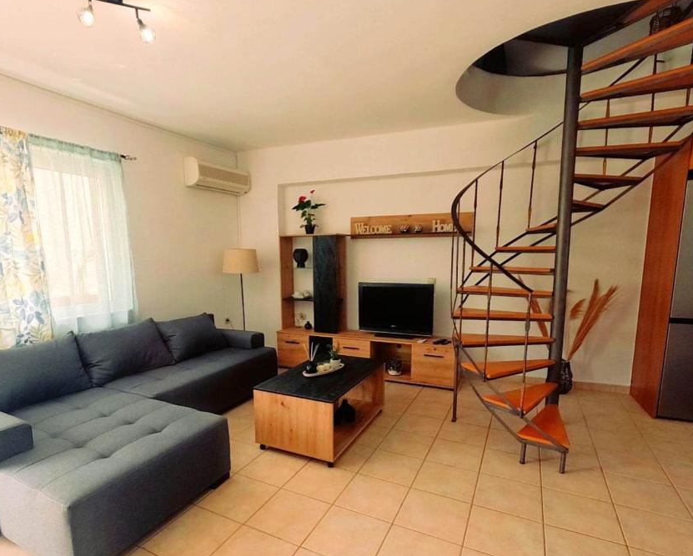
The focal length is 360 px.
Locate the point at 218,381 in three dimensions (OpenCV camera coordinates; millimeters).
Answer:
(-1088, 871, 2923)

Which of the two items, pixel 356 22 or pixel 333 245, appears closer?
pixel 356 22

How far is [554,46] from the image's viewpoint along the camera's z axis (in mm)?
3040

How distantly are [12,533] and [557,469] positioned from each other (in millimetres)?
2991

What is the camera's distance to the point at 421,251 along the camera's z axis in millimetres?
4067

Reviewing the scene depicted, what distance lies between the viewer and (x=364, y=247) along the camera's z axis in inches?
168

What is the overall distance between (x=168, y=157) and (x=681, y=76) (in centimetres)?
413

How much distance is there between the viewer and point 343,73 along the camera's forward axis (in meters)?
2.54

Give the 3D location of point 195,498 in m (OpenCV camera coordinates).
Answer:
(-0.87, 1.27, 1.98)

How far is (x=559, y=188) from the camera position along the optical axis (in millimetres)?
2920

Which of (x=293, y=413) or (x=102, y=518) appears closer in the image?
(x=102, y=518)

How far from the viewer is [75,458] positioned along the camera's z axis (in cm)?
162

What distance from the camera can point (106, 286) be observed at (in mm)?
3067

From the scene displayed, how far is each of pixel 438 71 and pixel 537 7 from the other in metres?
0.72

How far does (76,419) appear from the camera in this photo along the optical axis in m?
2.04

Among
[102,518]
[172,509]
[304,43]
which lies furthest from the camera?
[304,43]

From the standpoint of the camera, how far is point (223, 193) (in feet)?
14.5

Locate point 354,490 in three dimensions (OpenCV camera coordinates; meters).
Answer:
(0.04, 1.26, 2.09)

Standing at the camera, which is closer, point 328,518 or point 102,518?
point 102,518

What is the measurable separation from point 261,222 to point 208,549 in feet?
11.8

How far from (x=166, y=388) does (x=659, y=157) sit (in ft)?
14.4

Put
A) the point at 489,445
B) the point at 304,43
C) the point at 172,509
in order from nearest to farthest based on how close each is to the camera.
the point at 172,509 → the point at 304,43 → the point at 489,445

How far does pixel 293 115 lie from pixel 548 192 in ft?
8.35
